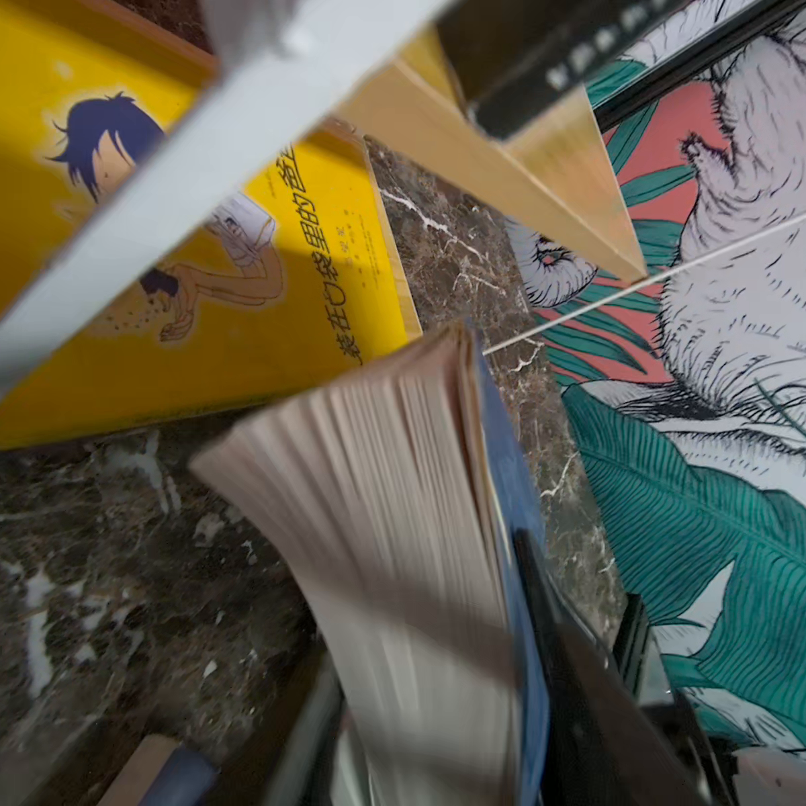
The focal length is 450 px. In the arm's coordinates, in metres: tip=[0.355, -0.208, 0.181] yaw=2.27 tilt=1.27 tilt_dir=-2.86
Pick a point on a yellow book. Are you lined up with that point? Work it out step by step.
Yellow book: pixel (58, 93)
Where the gripper would land if it went straight down: (100, 685)
Offset right in the image ≈ -0.103 m
Offset up in the image ≈ 0.157 m
Image right, in the arm's axes = (cos(yaw), sin(yaw)) = (cos(2.27), sin(2.27)) = (-0.644, 0.765)
Image up, in the arm's axes = (-sin(yaw), cos(yaw)) = (-0.765, -0.644)
Move = offset right × image right + offset up × image up = -0.103 × (-0.644, 0.765) + 0.157 × (-0.765, -0.644) = (-0.054, -0.180) m
New position = tip + move = (0.355, -0.208) + (-0.054, -0.180) = (0.301, -0.388) m
Distance to move = √((-0.054)² + (-0.180)²) = 0.188 m
Lined up (within 0.02 m)? 0.188 ≥ 0.02, so no
